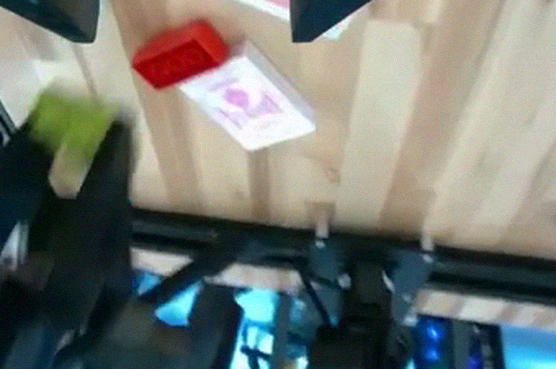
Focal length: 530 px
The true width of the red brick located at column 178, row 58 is 1.5 inches.
